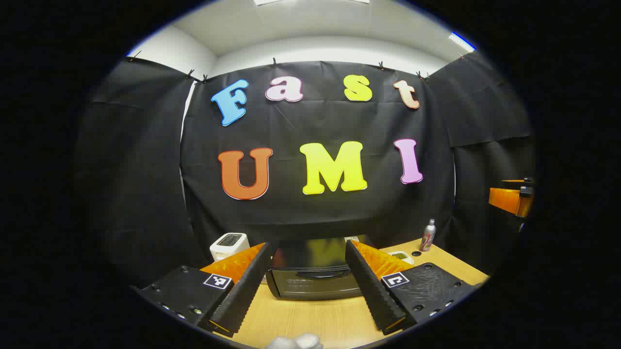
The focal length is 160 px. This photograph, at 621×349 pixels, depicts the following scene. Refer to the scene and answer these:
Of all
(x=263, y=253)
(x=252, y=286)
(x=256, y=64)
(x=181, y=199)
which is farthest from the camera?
(x=256, y=64)

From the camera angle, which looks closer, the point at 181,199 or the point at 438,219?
the point at 181,199

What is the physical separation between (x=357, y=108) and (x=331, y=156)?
1.229 feet

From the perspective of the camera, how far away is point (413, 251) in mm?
524

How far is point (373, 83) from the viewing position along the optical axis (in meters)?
0.801

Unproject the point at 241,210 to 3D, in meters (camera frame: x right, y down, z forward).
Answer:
(-0.333, 0.186, 0.695)

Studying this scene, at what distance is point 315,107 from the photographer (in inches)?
30.76

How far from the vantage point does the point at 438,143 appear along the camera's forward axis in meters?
0.747

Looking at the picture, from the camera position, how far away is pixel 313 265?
0.336m

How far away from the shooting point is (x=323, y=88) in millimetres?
789

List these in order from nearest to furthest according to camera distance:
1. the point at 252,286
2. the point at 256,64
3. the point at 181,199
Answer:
the point at 252,286
the point at 181,199
the point at 256,64

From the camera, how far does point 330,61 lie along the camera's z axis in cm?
79.3

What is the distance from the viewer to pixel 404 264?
0.260 ft

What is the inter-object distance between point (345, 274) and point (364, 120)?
2.736 feet

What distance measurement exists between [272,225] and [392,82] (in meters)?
1.290

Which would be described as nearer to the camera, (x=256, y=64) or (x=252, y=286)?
(x=252, y=286)

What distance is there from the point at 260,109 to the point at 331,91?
0.429 meters

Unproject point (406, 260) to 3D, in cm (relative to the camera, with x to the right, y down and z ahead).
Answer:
(40.2, 39.0, 45.9)

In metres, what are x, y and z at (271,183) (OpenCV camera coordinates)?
(-0.181, 0.034, 0.725)

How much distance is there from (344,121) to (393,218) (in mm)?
661

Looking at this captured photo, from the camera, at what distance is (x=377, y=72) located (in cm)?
79.7

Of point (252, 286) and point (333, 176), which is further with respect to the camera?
point (333, 176)

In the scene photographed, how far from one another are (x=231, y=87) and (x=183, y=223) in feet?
3.126
